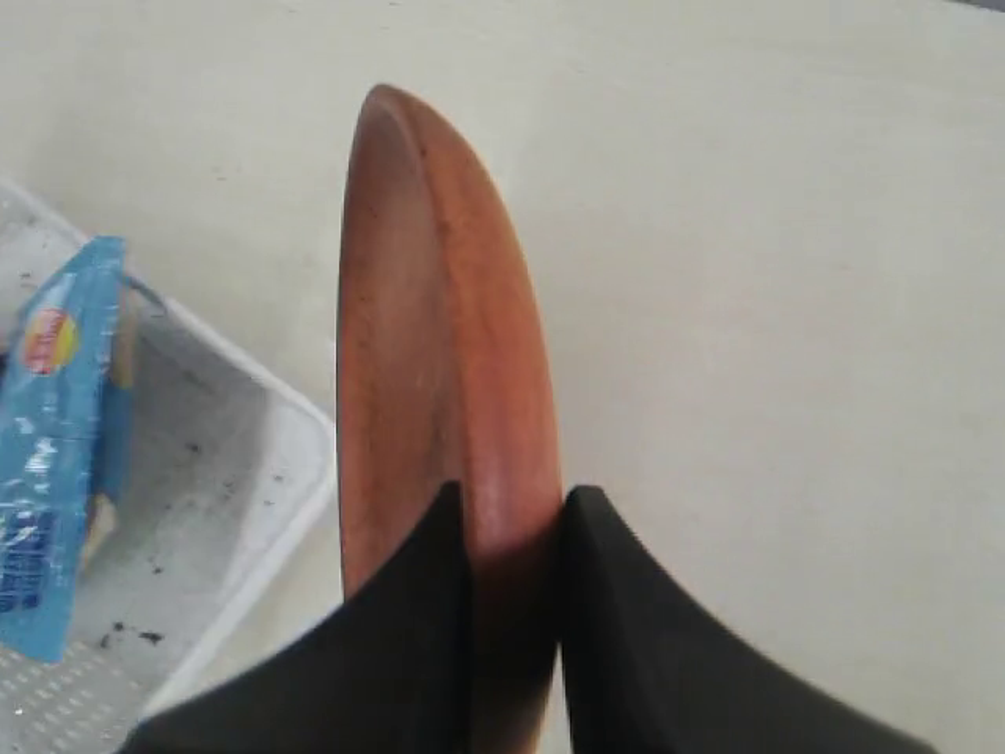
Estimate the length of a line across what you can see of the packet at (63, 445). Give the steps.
True size ~ 12.1 cm
Opposite edges: (63, 266), (63, 647)
Size in the image = 647 - 266 = 381 px
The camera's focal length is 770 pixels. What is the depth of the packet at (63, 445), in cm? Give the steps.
Depth = focal length * true size / size in the image = 770 * 12.1 / 381 = 24.5 cm
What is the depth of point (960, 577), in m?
0.34
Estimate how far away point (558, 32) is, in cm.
37.2
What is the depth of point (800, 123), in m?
0.37
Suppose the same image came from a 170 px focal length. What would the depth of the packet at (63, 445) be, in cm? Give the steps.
Depth = focal length * true size / size in the image = 170 * 12.1 / 381 = 5.4 cm
